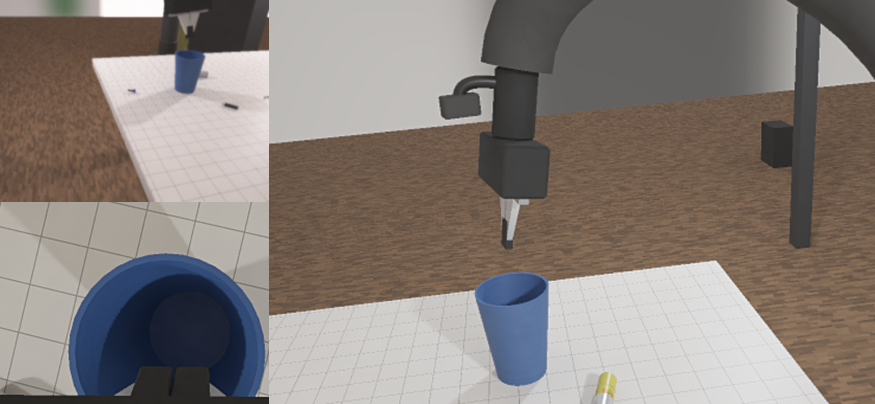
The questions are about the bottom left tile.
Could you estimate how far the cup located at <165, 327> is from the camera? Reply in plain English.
Around 30.5 centimetres.

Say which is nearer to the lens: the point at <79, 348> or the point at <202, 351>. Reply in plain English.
Going with the point at <79, 348>.

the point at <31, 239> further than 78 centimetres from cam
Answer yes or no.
No.

